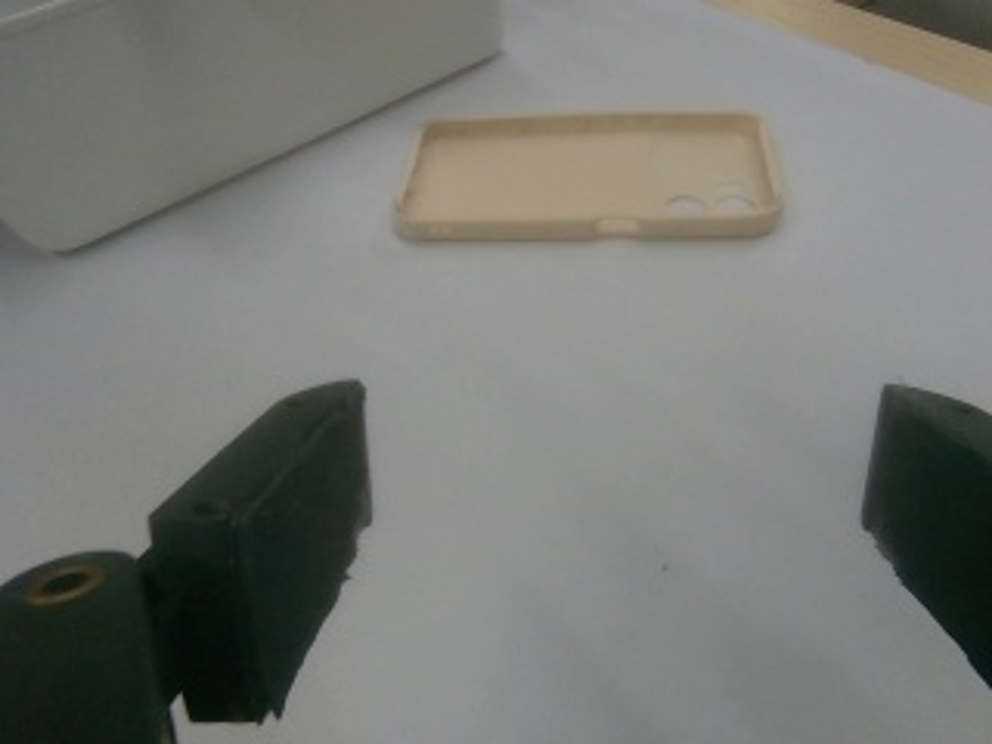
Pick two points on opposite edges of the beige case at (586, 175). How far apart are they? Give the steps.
Actual span ≈ 16.6 cm
Edges: (407, 175), (773, 175)
Apparent span = 773 - 407 = 366 px
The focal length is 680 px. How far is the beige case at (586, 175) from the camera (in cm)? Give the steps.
Distance from the camera = focal length × actual span / apparent span = 680 × 16.6 / 366 = 30.8 cm
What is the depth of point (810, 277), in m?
0.259
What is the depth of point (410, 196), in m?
0.304
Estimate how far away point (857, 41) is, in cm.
39.8
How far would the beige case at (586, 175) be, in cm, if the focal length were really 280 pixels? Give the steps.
Distance from the camera = focal length × actual span / apparent span = 280 × 16.6 / 366 = 12.7 cm
